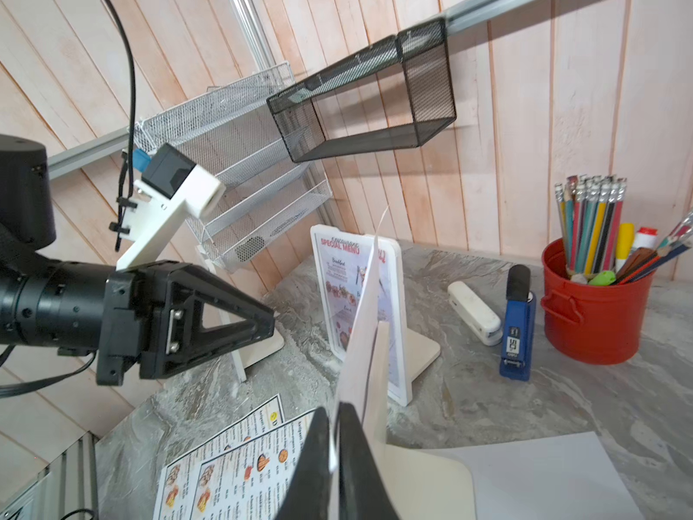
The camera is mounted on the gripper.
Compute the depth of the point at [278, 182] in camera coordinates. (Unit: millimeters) 681 mm.
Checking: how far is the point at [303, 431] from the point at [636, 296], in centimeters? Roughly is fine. 43 cm.
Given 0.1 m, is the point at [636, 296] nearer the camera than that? Nope.
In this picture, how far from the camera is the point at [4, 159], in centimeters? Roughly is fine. 15 cm.
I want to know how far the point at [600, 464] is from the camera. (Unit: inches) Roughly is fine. 11 in.
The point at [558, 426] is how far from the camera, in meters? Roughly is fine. 0.33 m.
